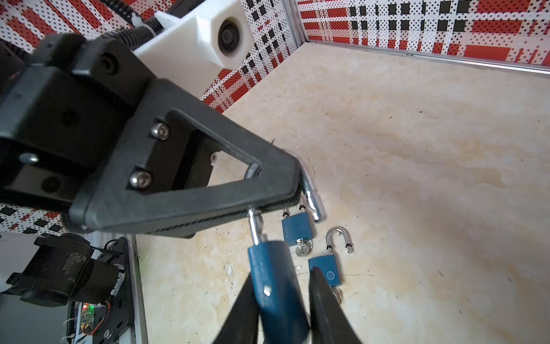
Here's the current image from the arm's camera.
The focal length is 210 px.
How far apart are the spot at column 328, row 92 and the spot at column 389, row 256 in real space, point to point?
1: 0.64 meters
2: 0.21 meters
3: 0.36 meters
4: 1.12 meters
3: 0.36 meters
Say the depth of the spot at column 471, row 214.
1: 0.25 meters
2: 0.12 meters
1: 0.25 meters
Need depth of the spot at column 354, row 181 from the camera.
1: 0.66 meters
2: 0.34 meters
2: 0.34 meters
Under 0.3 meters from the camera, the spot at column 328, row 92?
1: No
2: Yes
1: No
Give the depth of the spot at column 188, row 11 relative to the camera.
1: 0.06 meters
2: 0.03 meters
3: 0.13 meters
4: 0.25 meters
3: 0.13 meters
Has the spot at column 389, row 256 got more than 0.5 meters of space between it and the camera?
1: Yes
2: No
2: No
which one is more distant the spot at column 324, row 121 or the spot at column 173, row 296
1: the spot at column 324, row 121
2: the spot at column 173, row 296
1: the spot at column 324, row 121
